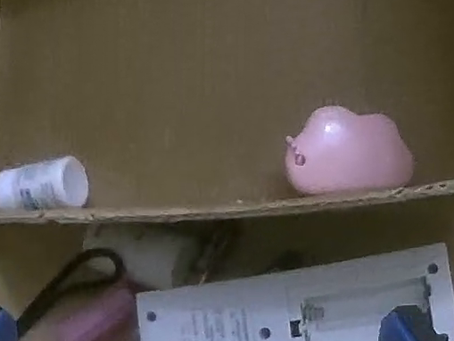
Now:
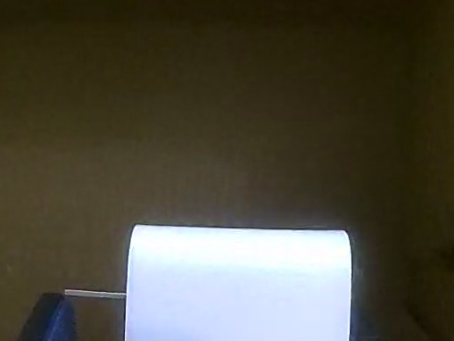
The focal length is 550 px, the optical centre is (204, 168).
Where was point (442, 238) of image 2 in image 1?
out of view
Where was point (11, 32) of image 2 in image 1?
out of view
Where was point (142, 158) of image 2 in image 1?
out of view
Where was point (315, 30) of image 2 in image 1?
out of view
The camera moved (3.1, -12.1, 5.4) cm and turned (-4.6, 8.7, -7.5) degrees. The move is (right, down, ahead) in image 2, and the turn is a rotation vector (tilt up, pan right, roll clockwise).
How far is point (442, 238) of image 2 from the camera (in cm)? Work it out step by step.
Same point in image 1: out of view, so can't triangulate
Depth by eye ≈ 13.3 cm
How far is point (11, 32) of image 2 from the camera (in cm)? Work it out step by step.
Same point in image 1: out of view, so can't triangulate
Depth by eye ≈ 21.2 cm
